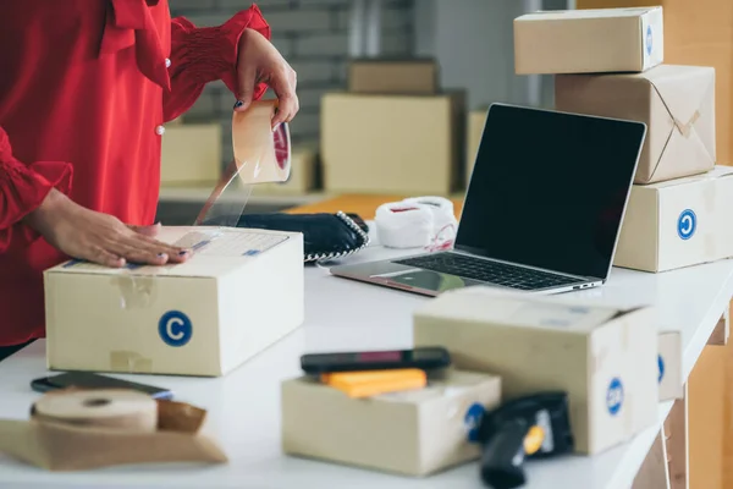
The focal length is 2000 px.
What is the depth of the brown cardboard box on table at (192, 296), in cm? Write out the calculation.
Edges: (45, 297), (303, 304)
True size ≈ 26.5 cm
Size in pixels = √((303 − 45)² + (304 − 297)²) = 258 px
Distance from the camera = focal length × true size / size in pixels = 2000 × 26.5 / 258 = 205.4 cm
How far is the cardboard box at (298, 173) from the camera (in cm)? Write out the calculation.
Edges: (254, 186), (313, 185)
True size ≈ 14.1 cm
Size in pixels = √((313 − 254)² + (186 − 185)²) = 59 px
Distance from the camera = focal length × true size / size in pixels = 2000 × 14.1 / 59 = 478.0 cm
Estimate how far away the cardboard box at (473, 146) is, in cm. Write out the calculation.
Edges: (483, 109), (466, 182)
True size ≈ 16.8 cm
Size in pixels = √((483 − 466)² + (182 − 109)²) = 75 px
Distance from the camera = focal length × true size / size in pixels = 2000 × 16.8 / 75 = 448.0 cm
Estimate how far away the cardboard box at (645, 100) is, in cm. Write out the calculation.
Edges: (555, 107), (715, 107)
True size ≈ 20.1 cm
Size in pixels = 715 − 555 = 160 px
Distance from the camera = focal length × true size / size in pixels = 2000 × 20.1 / 160 = 251.2 cm
